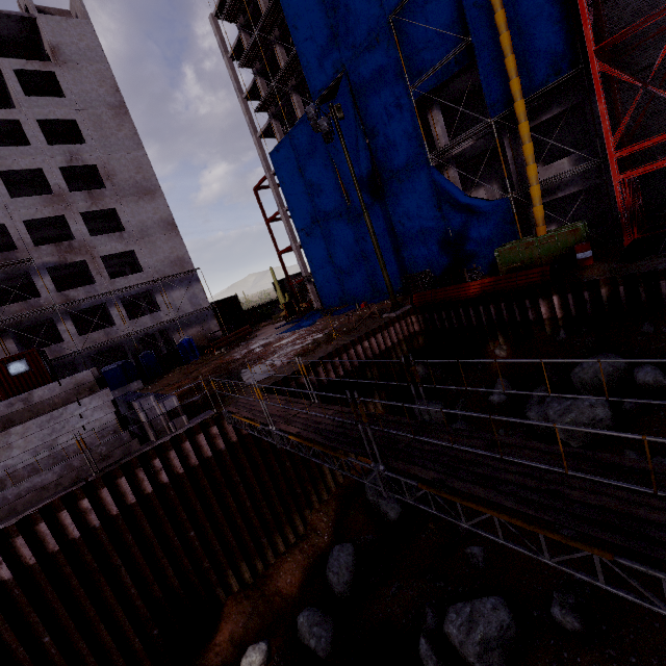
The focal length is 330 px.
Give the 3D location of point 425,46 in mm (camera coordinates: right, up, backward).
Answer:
(5246, 16331, -18969)

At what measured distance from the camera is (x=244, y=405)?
38.4 feet

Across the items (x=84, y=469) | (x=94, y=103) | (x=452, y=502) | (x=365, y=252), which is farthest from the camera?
(x=94, y=103)

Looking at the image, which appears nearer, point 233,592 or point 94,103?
point 233,592

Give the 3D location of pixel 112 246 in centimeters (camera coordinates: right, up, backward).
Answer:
(-2030, 802, -3072)

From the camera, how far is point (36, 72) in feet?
93.7

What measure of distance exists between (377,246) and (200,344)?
2380cm

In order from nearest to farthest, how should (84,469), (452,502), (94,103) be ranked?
(84,469)
(452,502)
(94,103)

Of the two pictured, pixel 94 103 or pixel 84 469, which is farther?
pixel 94 103

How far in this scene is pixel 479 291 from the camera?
15.2 m

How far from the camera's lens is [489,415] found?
3.58 meters

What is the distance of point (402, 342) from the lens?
59.2 ft

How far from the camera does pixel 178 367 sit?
93.2 feet

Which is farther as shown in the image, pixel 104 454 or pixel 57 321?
pixel 57 321

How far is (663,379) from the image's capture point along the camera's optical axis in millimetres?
8438

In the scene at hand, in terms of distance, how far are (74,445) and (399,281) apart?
21.9 metres

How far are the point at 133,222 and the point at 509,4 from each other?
32131 mm

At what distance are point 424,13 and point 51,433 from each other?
1022 inches

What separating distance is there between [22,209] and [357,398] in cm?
3556

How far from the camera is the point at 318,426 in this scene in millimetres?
7918

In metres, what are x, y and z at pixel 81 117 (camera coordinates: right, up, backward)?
(-22.64, 19.45, -30.00)

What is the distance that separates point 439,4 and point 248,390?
22114 mm

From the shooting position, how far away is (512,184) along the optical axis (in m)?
23.1
